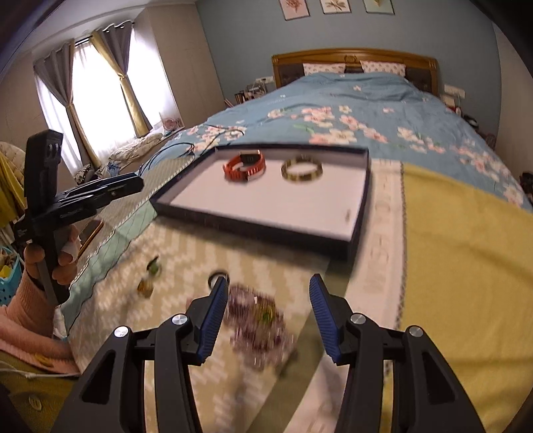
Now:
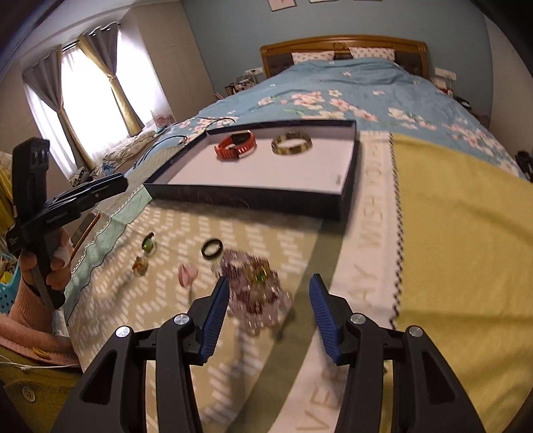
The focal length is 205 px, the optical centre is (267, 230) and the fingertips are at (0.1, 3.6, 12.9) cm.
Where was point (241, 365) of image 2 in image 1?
[244, 396]
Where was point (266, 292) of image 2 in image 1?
[271, 331]
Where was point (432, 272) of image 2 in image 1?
[430, 317]
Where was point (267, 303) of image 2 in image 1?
[272, 342]
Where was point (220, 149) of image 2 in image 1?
[228, 169]
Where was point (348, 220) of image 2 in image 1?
[355, 261]
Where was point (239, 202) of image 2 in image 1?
[246, 231]
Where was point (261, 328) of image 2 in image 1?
[265, 365]
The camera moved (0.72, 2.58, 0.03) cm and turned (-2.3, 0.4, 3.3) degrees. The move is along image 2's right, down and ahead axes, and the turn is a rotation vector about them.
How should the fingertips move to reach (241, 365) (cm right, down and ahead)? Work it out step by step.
Same point in image 1: (244, 396)
Lens distortion: too large to triangulate
Estimated depth ≈ 11.4 cm
Right of the camera ≈ -1.7 cm
Down from the camera ≈ 8.9 cm
Offset = (right, down, depth) - fingertips = (-1.7, 8.9, 11.4) - (0.1, 3.6, 12.9) = (-1.8, 5.3, -1.5) cm
Would closing now pinch that exact spot? no
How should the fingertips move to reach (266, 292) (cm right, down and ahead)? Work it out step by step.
Same point in image 1: (271, 331)
Lens distortion: too large to triangulate
Estimated depth ≈ 14.2 cm
Right of the camera = (x - centre x) · depth / focal length = (266 - 267) · 14.2 / 205 = -0.1 cm
Down from the camera = (y - centre y) · depth / focal length = (292 - 230) · 14.2 / 205 = 4.3 cm
Offset = (right, down, depth) - fingertips = (-0.1, 4.3, 14.2) - (0.1, 3.6, 12.9) = (-0.2, 0.7, 1.3) cm
Would closing now pinch that exact spot? maybe
